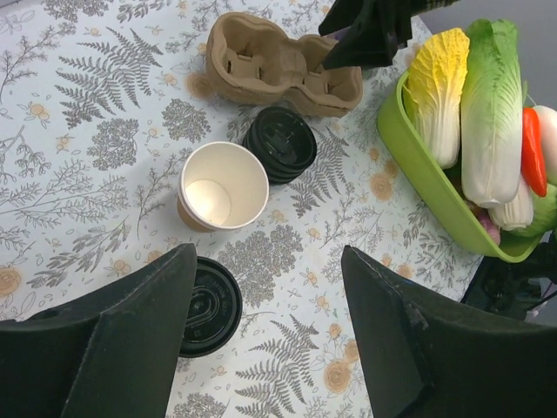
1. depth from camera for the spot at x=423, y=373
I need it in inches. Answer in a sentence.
From the viewpoint of this photo, the spot at x=423, y=373 is 2.8 inches away.
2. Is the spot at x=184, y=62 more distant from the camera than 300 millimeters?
yes
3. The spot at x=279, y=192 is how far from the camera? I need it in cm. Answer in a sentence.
The camera sees the spot at x=279, y=192 at a depth of 47.2 centimeters.
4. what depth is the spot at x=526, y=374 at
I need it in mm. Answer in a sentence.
The distance between the lens and the spot at x=526, y=374 is 47 millimeters.
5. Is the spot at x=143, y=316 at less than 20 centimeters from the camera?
yes
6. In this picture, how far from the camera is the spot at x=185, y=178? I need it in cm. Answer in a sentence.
Relative to the camera, the spot at x=185, y=178 sits at a depth of 36.3 centimeters.
